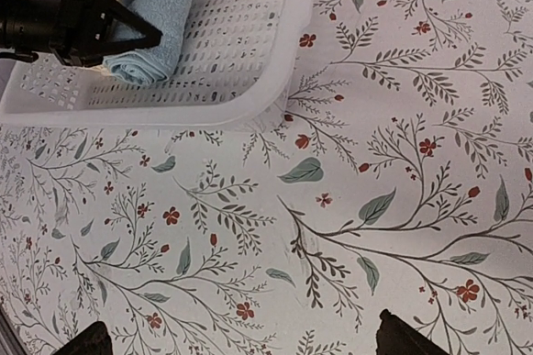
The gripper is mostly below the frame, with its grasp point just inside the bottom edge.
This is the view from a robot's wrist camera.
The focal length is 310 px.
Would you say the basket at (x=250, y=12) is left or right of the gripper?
right

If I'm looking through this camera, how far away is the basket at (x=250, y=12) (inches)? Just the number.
11.7

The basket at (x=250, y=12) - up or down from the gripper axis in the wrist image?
up

